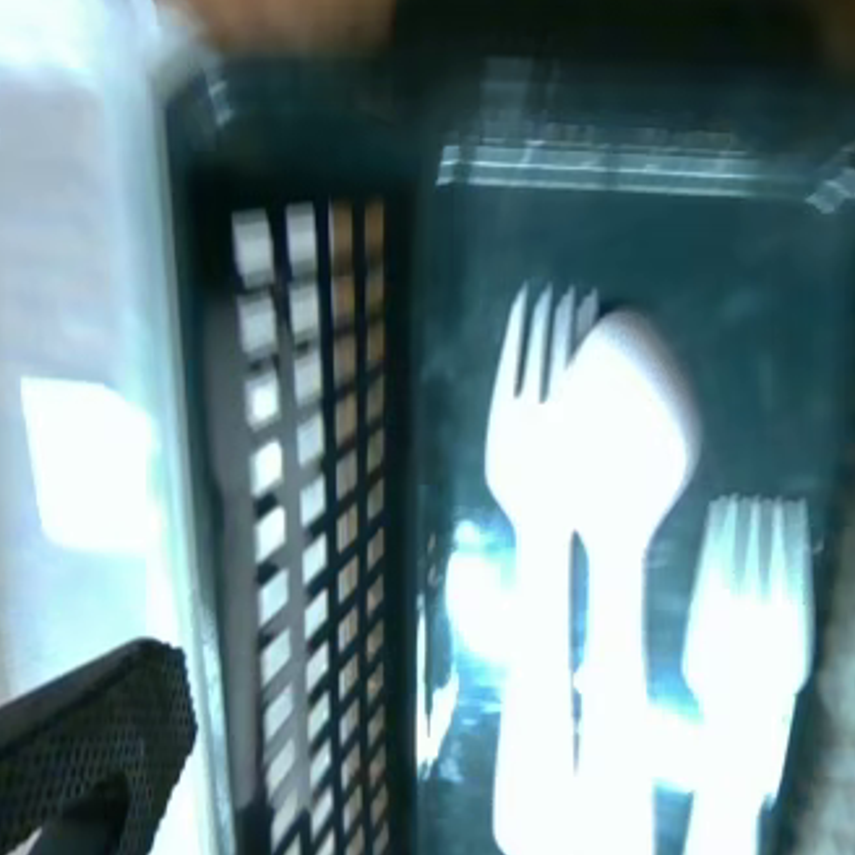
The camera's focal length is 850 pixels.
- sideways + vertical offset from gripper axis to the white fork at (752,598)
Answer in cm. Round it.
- It's 5 cm to the right and 6 cm down.
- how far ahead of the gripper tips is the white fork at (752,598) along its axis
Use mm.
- That'd be 99 mm.
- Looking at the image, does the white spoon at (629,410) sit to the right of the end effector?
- Yes
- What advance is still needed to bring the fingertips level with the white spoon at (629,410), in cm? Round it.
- The white spoon at (629,410) is 11 cm ahead.
